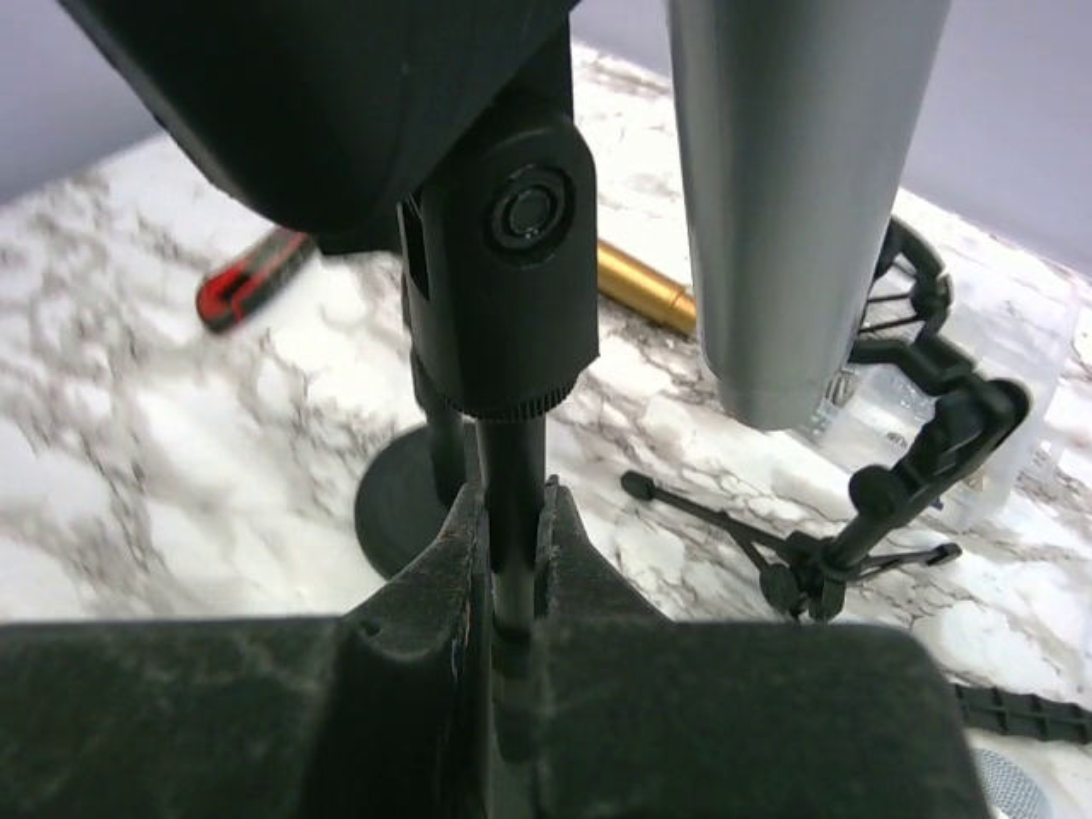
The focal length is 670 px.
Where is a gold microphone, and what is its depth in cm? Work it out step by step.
Pixel: (632, 282)
Edge pixels: (633, 309), (654, 272)
Size in the image = √((654 − 633)² + (309 − 272)²) = 43 px
True size ≈ 2.9 cm
Depth = focal length × true size ÷ size in the image = 670 × 2.9 ÷ 43 = 45.2 cm
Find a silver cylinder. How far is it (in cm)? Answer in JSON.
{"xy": [797, 92], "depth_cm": 7.4}
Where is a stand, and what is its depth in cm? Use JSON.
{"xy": [976, 410], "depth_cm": 20.7}
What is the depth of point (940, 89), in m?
0.55
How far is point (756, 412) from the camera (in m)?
0.14
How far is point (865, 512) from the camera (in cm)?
24.2
